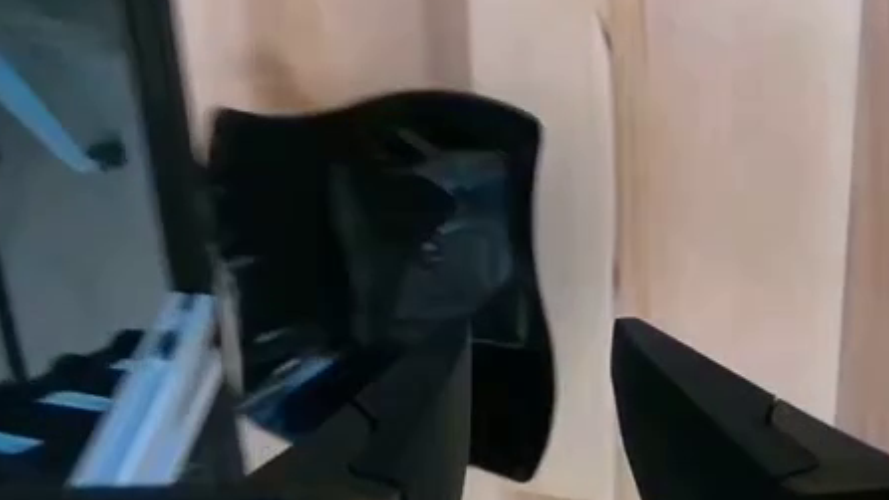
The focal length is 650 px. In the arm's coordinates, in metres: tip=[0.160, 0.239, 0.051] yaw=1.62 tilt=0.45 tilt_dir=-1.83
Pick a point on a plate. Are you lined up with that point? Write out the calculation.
Plate: at (379, 273)
Going straight down, the gripper lands at: (626, 259)
Gap right in the picture ≈ -0.058 m
Gap up in the picture ≈ -0.006 m
Picture right, in the arm's axes = (cos(yaw), sin(yaw)) = (cos(1.62), sin(1.62)) = (-0.049, 0.999)
Picture up, in the arm's axes = (-sin(yaw), cos(yaw)) = (-0.999, -0.049)
Move = gap right · picture right + gap up · picture up = -0.058 · (-0.049, 0.999) + (-0.006) · (-0.999, -0.049) = (0.009, -0.058) m
Target = tip + move = (0.160, 0.239) + (0.009, -0.058) = (0.169, 0.181) m
Length of the move = √(0.009² + (-0.058)²) = 0.059 m
Lined up (within 0.02 m)? 0.059 ≥ 0.02, so no
